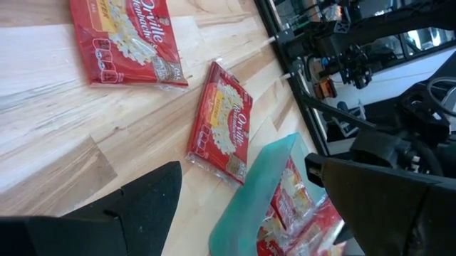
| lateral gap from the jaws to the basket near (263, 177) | 39 millimeters right |
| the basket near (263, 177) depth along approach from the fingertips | 201 millimeters |
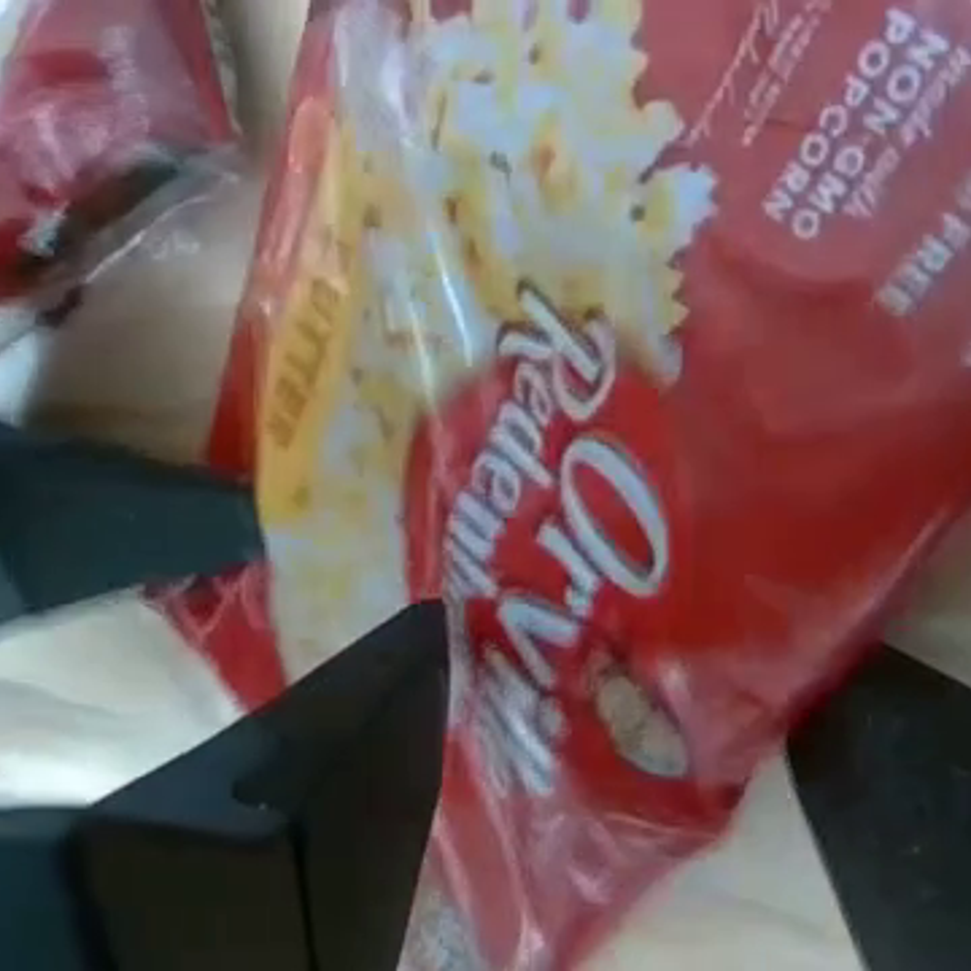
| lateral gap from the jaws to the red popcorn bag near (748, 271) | 8 millimeters right |
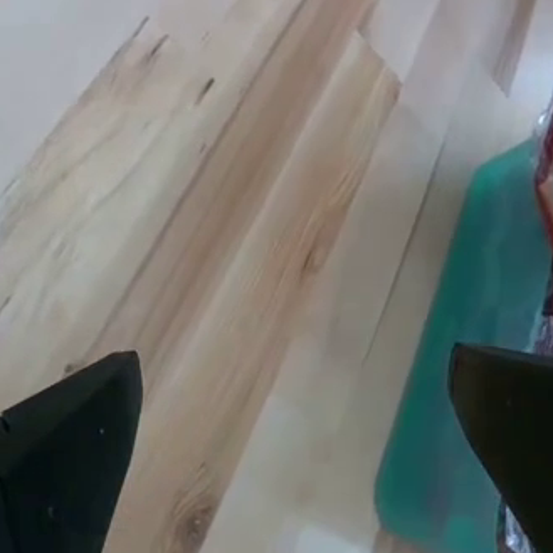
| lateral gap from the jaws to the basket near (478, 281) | 121 millimeters right |
